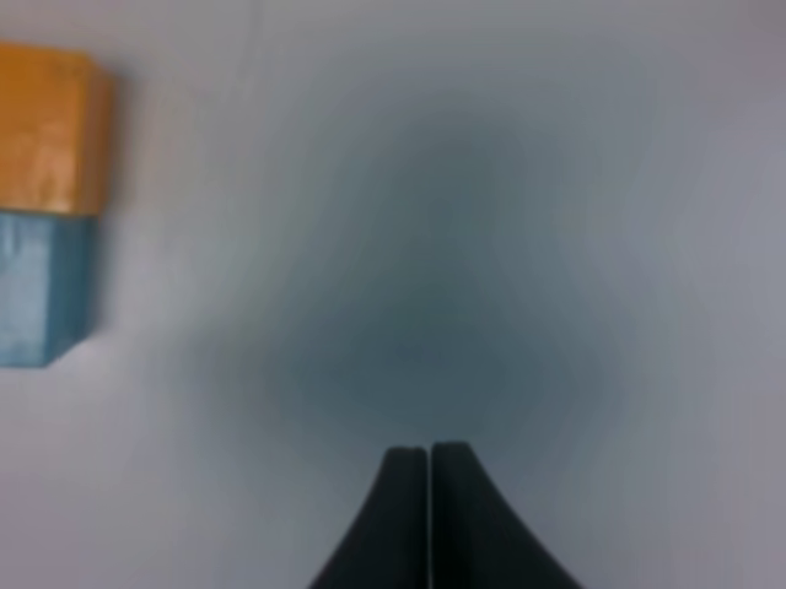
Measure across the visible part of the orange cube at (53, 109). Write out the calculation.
Real size ≈ 4.0 cm
Edges: (50, 213), (56, 51)
Apparent size = sqrt((56 - 50)^2 + (213 - 51)^2) = 162 px
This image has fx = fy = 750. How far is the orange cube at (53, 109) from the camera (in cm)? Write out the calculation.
Depth = focal length * real size / apparent size = 750 * 4.0 / 162 = 18.5 cm
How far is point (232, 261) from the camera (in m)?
0.233
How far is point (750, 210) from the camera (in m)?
0.260
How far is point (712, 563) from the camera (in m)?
0.268
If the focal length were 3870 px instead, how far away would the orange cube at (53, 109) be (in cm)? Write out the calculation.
Depth = focal length * real size / apparent size = 3870 * 4.0 / 162 = 95.6 cm
